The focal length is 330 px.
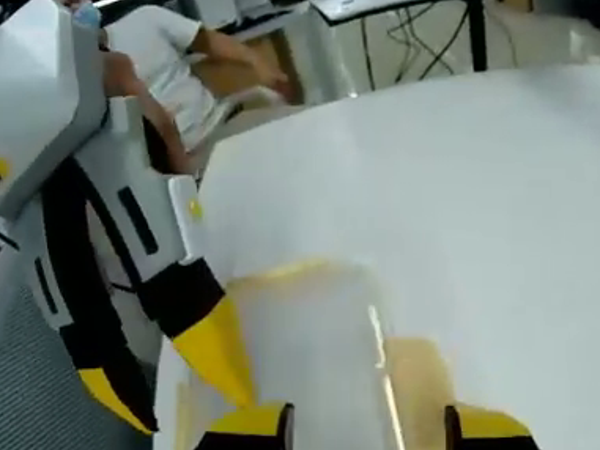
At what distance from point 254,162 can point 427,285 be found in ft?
0.952

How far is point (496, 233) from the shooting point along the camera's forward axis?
0.751ft

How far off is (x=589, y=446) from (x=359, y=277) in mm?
204

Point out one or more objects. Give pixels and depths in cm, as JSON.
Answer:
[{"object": "container", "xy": [318, 397], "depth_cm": 19.6}]

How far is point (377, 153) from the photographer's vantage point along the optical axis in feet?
1.162

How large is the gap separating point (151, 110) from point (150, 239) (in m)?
0.064

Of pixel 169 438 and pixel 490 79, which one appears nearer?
pixel 169 438

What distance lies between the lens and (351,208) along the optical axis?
30.5 centimetres

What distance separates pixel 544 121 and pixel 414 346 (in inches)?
12.51

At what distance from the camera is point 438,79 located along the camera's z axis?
17.79 inches

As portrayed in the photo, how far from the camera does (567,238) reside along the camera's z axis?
0.200 metres

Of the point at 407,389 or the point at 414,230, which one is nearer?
the point at 407,389

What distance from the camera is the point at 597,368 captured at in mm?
129

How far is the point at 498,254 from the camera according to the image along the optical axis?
21.6 cm

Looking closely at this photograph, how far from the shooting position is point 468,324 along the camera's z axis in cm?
19.0

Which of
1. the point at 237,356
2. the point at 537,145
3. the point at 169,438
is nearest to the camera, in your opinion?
the point at 237,356

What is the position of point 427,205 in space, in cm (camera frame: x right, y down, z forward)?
(11.0, -1.9, 27.6)

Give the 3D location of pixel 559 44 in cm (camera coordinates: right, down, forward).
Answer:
(228.9, -182.5, 209.0)
